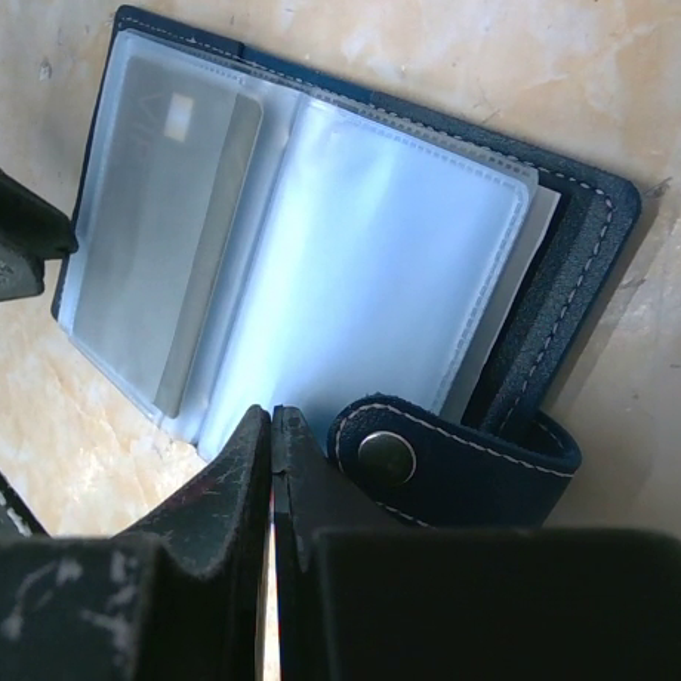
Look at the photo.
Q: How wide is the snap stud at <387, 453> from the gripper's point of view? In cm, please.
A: 1.1 cm
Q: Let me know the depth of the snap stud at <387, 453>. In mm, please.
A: 124 mm
